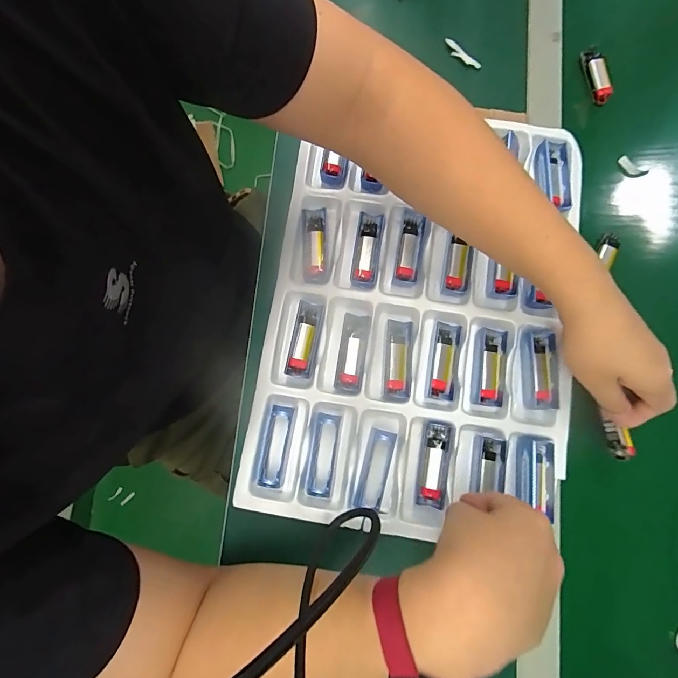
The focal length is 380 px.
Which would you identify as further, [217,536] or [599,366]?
[217,536]

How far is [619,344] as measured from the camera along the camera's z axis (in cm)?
30.6

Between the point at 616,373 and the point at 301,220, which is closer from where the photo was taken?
the point at 616,373

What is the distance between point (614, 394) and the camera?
338 millimetres

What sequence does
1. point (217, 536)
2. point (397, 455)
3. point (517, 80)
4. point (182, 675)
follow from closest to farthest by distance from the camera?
point (182, 675)
point (397, 455)
point (517, 80)
point (217, 536)

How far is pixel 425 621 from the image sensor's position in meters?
0.221

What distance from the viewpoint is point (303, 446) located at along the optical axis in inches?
14.92

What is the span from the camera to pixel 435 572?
237 mm

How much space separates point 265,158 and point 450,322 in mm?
384

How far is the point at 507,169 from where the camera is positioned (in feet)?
0.945

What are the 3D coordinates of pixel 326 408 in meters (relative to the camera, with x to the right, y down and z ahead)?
(-0.013, 0.073, 0.399)

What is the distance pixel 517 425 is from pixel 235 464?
0.960ft

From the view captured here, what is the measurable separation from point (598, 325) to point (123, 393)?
373 millimetres

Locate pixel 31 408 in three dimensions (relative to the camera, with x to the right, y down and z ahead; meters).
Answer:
(-0.188, 0.043, 0.234)

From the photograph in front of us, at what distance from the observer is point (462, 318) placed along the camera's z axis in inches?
15.79

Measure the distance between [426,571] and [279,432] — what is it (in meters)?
0.199

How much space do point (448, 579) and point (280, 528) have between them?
7.08 inches

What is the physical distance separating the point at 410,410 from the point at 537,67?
18.95 inches

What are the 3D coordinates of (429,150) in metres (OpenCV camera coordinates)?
(0.068, -0.143, 0.289)

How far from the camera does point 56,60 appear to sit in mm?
178

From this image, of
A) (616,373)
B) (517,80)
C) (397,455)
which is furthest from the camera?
(517,80)

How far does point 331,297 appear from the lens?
40.7cm

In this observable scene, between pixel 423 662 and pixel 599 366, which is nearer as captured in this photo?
pixel 423 662
